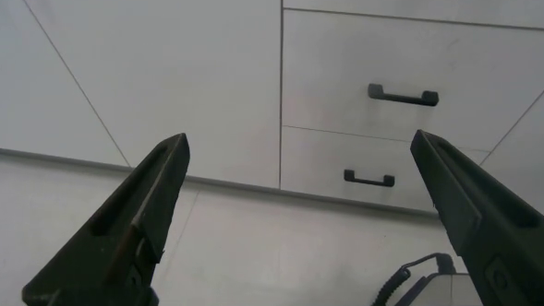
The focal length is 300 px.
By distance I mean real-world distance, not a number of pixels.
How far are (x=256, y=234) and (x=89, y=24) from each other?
0.496 metres

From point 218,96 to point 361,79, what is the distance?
21.9 cm

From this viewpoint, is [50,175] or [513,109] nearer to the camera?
[513,109]

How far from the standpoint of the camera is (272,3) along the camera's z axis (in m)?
0.357

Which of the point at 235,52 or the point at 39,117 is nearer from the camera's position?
the point at 235,52

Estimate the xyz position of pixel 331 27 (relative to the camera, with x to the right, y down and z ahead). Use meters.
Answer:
(0.071, -0.153, 0.366)

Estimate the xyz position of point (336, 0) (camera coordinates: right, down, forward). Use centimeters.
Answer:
(7.3, -17.3, 34.2)

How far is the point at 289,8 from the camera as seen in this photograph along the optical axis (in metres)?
0.359

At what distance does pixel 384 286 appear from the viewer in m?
0.594

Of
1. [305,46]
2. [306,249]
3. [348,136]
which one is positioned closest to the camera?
[305,46]

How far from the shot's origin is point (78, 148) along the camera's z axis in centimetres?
66.7

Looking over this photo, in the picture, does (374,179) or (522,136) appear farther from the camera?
(374,179)

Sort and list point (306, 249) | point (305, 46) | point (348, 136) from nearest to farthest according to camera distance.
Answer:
1. point (305, 46)
2. point (348, 136)
3. point (306, 249)

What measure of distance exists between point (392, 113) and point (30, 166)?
0.885 m

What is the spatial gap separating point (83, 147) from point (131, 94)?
24.0cm

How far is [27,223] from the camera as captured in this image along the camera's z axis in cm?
70.6

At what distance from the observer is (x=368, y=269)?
642 mm

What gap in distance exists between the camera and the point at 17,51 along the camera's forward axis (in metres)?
0.489

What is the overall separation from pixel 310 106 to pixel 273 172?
0.189 metres

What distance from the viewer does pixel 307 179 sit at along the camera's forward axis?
603 mm

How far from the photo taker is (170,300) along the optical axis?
599mm

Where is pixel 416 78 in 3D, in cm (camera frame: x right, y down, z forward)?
(19.0, -9.9, 39.7)
